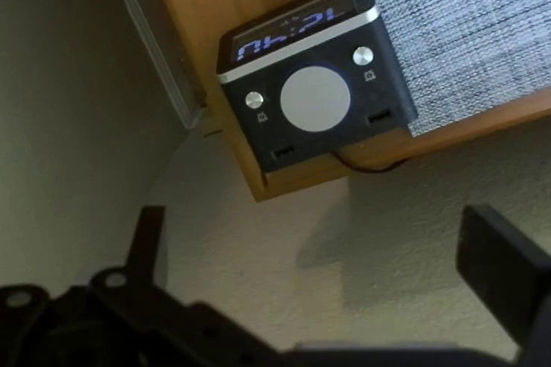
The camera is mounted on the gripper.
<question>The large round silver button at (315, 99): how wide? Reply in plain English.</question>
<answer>Approximately 39 mm.</answer>
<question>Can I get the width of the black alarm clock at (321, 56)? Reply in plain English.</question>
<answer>96 mm</answer>
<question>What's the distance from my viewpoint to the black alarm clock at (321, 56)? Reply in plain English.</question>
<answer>Approximately 300 mm.</answer>
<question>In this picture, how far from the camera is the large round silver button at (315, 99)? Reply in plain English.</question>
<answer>It's roughly 308 mm from the lens.</answer>
